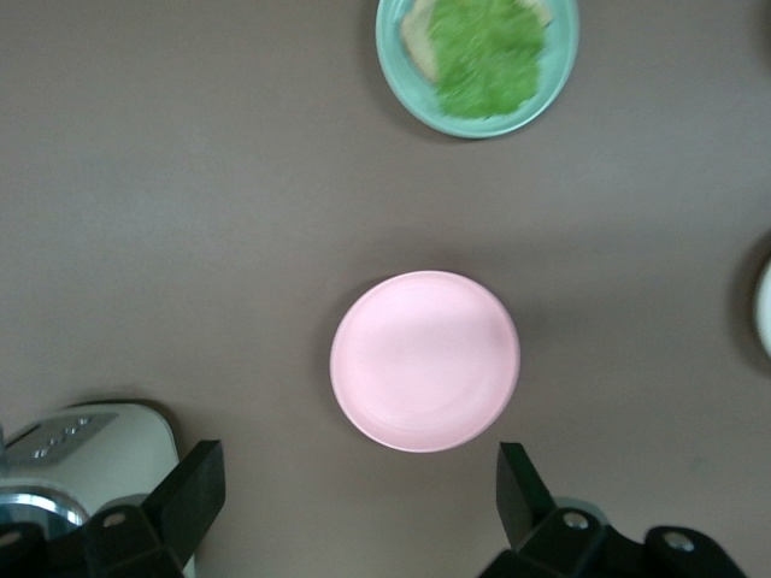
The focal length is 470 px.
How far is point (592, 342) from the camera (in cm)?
53.4
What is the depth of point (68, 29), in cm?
44.2
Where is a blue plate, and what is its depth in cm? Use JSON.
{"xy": [416, 93], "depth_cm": 46.6}
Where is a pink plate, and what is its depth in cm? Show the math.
Position in the image: (424, 366)
Opposite edges: (330, 361), (518, 361)
Apparent span = 518 - 330 = 188 px
True span ≈ 20.2 cm
Depth = focal length × true span / apparent span = 470 × 20.2 / 188 = 50.5 cm
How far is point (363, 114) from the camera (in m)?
0.48
